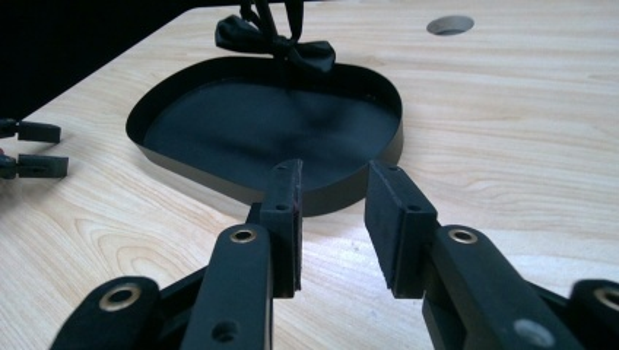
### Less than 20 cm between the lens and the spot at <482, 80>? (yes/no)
no

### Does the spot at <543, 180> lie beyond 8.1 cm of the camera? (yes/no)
yes

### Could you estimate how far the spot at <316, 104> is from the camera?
That's 31 cm.

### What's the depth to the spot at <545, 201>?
It's 19 cm away.

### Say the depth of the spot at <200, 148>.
Roughly 31 cm.

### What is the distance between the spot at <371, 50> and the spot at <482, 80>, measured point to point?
About 13 cm apart.

